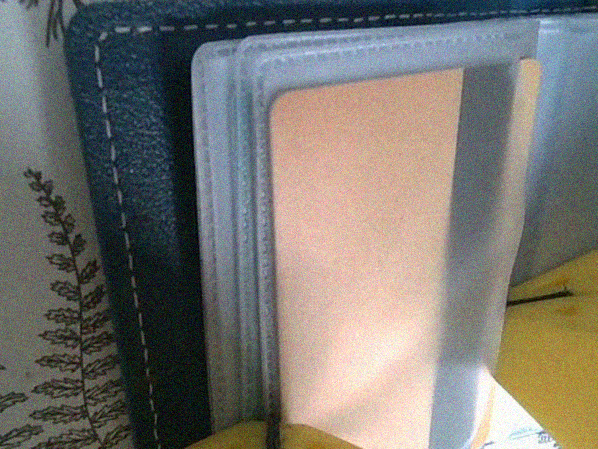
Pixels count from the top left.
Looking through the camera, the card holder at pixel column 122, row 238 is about 7 cm away.
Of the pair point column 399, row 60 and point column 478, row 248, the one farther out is point column 478, row 248.
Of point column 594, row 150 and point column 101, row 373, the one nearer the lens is point column 101, row 373.
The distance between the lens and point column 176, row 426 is 8 cm.
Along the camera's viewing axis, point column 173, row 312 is 8 cm out.
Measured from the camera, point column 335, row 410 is 10 cm away.
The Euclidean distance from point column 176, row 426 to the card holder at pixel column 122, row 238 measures 3 cm.
